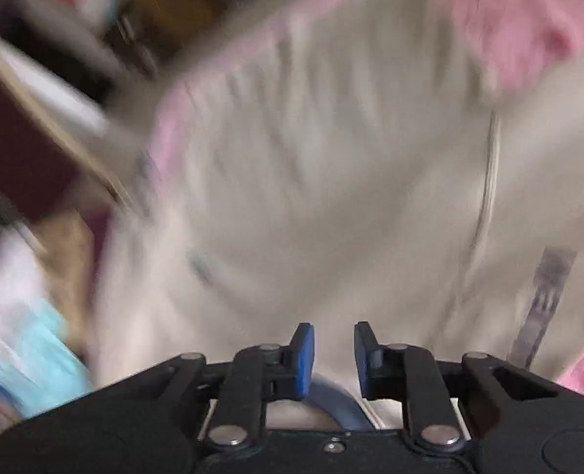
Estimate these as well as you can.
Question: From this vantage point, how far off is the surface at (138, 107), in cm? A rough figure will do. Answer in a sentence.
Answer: The distance between the lens and the surface at (138, 107) is 227 centimeters.

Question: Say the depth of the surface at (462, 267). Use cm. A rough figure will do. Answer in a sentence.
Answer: As far as I can tell, the surface at (462, 267) is 19 centimeters from the camera.

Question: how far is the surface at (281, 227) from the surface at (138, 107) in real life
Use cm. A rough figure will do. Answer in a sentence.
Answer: From the surface at (138, 107) to the surface at (281, 227) it is 242 centimeters.

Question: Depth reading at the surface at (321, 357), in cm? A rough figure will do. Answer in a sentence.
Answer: The estimated depth of the surface at (321, 357) from the camera is 23 centimeters.

